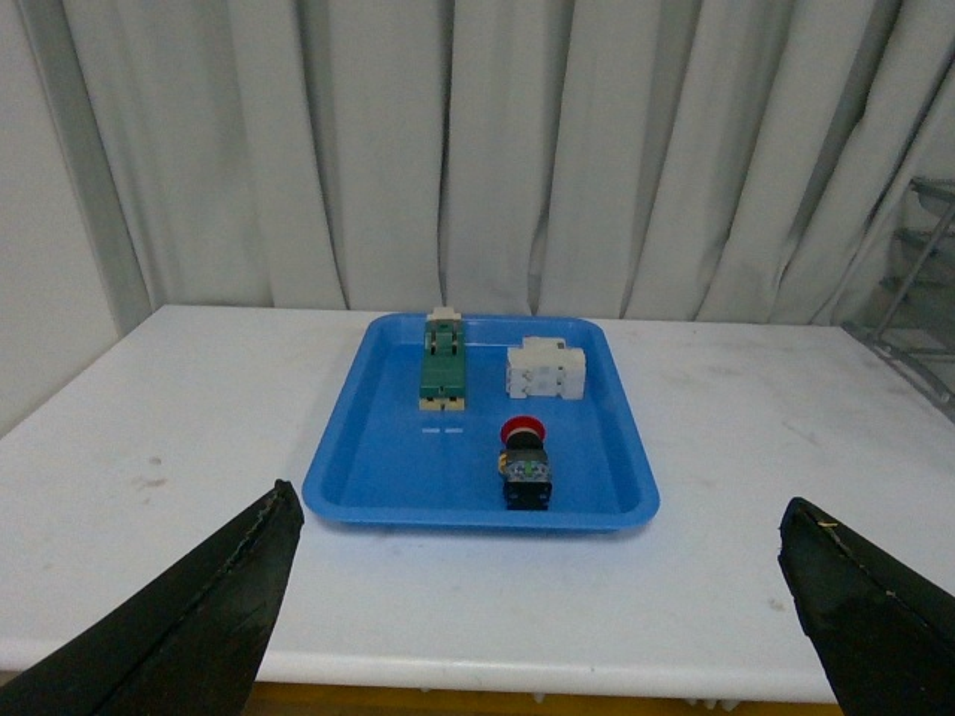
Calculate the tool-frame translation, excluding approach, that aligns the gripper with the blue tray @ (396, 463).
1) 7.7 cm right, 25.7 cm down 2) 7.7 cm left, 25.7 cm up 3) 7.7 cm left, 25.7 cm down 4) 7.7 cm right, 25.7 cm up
3
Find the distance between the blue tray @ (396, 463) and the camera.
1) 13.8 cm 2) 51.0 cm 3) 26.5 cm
2
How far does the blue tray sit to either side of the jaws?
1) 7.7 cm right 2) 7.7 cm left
2
